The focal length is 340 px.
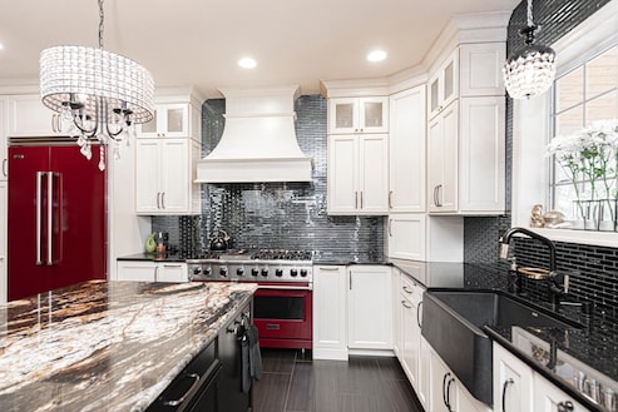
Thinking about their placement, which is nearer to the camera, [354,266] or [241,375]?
[241,375]

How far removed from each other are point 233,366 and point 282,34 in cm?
234

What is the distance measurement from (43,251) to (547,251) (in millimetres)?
4263

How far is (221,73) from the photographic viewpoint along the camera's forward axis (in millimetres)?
3318

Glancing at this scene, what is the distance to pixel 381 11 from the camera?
95.4 inches

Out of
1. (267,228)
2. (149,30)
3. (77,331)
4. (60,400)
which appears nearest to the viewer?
(60,400)

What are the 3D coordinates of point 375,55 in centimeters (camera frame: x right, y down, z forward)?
(56, -129, 304)

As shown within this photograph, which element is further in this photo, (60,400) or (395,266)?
(395,266)

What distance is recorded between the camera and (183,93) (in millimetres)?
3641

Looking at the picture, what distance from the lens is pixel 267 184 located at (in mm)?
3946

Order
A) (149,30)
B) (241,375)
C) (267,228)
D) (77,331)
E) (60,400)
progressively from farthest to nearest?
1. (267,228)
2. (149,30)
3. (241,375)
4. (77,331)
5. (60,400)

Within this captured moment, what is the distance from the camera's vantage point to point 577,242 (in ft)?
5.68

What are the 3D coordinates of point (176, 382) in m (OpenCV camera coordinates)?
(-0.42, 0.55, 1.04)

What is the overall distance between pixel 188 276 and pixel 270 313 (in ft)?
2.96

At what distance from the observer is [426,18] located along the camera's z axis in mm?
2541

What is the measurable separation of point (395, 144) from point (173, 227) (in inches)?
105

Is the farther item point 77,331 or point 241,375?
point 241,375

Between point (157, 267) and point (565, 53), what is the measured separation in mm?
3584

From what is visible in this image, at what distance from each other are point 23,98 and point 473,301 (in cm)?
451

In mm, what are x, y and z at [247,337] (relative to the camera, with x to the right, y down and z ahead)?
(-348, 739, 1884)

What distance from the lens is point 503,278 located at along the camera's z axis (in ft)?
7.75

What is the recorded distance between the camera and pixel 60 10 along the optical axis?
7.54ft

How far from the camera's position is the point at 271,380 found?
2789mm
